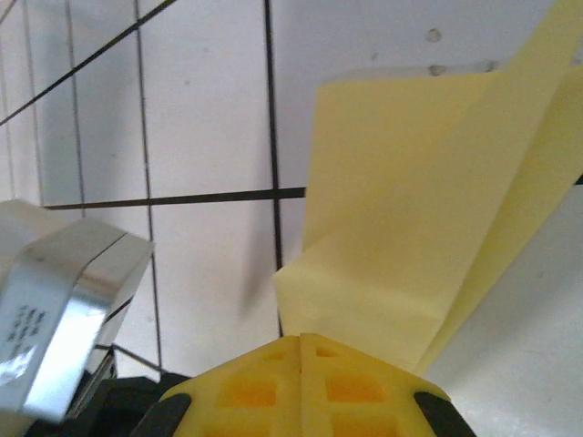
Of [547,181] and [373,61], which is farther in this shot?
[373,61]

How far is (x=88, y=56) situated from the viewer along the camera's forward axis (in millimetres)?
246

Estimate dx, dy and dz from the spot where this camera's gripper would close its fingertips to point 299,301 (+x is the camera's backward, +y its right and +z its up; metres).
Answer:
(-0.045, 0.001, 0.004)

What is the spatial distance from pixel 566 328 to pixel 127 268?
0.361 ft

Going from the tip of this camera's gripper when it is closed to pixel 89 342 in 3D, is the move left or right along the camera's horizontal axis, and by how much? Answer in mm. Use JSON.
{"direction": "left", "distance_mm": 49}

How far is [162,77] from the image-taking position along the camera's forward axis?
18.9cm

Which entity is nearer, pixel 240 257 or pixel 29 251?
pixel 29 251

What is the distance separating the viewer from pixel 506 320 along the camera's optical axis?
3.66 inches

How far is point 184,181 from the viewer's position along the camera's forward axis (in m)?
0.182

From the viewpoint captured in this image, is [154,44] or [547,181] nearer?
[547,181]

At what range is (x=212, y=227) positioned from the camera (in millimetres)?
170

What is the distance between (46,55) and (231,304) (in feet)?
0.940

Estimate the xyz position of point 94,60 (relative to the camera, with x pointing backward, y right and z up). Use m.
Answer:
(-0.241, -0.133, 0.109)

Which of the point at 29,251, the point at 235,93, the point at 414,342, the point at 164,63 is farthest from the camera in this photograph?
the point at 164,63

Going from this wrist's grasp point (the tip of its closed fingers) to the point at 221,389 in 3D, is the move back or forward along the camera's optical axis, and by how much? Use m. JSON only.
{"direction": "back", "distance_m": 0.026}

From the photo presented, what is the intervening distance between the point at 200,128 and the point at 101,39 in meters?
0.126

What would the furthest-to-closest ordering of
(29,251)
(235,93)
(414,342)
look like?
1. (235,93)
2. (414,342)
3. (29,251)

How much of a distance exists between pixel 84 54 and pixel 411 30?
0.789 feet

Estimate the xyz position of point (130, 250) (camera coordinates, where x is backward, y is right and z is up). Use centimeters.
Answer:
(-10.5, -4.7, -0.8)

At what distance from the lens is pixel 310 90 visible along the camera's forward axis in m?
0.128

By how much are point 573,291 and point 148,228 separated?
0.645 feet

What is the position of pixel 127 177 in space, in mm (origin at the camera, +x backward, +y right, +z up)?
(-221, -101, 28)

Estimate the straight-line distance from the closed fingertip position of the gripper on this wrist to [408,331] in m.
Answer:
0.037

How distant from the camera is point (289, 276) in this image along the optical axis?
0.456 feet

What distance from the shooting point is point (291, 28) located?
131mm

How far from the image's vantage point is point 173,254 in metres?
0.194

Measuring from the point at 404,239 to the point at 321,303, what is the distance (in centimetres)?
4.1
